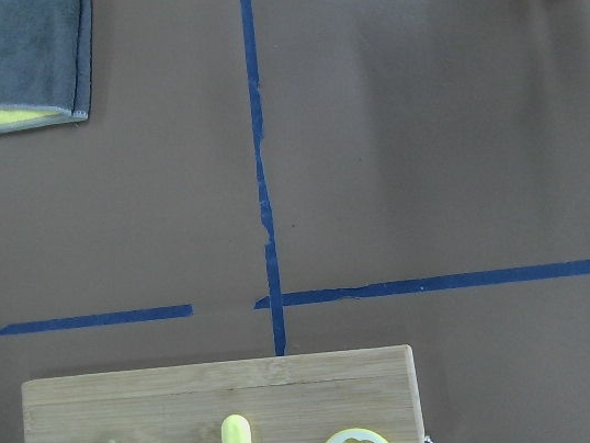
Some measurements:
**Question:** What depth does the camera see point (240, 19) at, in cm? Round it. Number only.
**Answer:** 43

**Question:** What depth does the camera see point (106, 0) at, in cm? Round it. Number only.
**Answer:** 47

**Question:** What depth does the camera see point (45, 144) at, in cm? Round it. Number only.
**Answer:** 47

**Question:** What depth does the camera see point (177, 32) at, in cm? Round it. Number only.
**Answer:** 45

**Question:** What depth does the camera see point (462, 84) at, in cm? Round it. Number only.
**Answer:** 38

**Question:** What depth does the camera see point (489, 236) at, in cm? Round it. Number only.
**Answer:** 37

